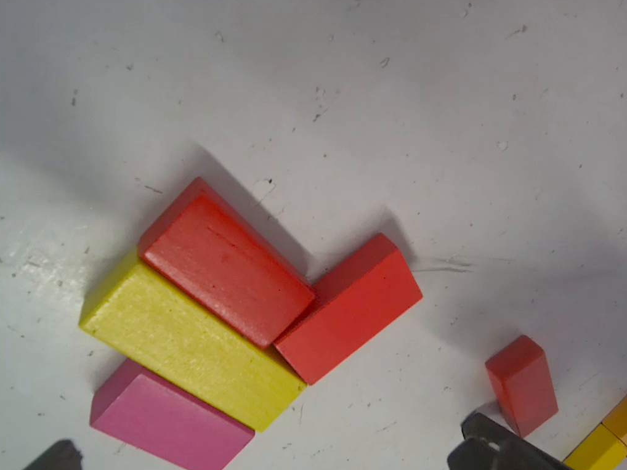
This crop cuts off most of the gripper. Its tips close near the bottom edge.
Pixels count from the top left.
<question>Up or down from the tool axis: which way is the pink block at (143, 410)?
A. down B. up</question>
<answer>A</answer>
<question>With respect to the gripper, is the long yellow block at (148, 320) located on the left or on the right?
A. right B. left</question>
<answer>B</answer>
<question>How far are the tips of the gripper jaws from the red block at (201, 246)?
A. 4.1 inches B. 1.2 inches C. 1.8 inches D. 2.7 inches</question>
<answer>D</answer>
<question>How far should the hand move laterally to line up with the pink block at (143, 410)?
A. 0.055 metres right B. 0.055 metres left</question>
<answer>B</answer>
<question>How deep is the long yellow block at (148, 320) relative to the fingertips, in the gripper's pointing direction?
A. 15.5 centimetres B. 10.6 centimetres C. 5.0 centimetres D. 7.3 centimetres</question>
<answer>C</answer>
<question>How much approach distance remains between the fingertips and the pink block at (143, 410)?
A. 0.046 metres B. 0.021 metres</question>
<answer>A</answer>
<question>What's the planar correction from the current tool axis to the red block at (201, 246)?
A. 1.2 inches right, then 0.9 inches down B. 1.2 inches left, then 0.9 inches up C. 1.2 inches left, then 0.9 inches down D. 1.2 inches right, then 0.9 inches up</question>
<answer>B</answer>
